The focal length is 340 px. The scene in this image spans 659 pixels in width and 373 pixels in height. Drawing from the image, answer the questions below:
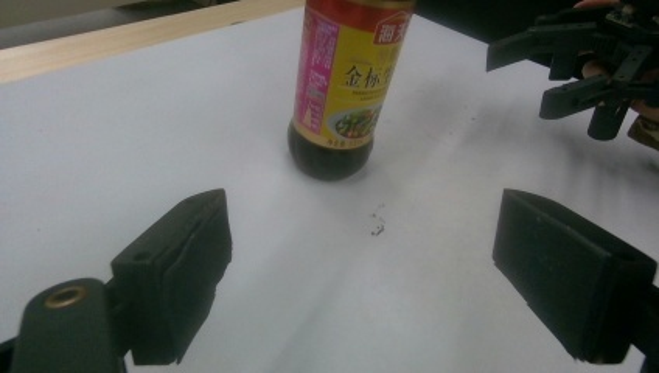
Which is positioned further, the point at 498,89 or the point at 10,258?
the point at 498,89

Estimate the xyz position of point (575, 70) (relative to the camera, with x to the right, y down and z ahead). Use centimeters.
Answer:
(22.4, -10.6, 30.4)

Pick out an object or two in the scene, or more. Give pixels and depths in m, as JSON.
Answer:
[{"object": "bottle", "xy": [347, 86], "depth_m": 0.197}]

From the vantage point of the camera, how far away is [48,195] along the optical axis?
8.25 inches

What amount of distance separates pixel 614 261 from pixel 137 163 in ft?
0.856

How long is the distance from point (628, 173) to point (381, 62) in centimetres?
31.9

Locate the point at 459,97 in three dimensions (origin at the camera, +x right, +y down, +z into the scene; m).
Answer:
(0.151, -0.104, 0.391)

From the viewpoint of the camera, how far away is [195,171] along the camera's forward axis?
243 mm

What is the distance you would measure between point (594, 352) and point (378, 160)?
0.227m

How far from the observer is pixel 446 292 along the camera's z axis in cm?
21.0

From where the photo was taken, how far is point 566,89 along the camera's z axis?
230mm

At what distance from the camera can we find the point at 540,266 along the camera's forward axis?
0.078 m

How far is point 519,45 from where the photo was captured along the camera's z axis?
0.293 metres

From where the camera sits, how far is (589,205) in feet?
0.965

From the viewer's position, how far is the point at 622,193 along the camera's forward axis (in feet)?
1.035

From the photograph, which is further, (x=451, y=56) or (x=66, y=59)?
(x=451, y=56)

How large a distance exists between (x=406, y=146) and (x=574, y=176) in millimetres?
167

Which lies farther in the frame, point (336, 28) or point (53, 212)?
point (53, 212)
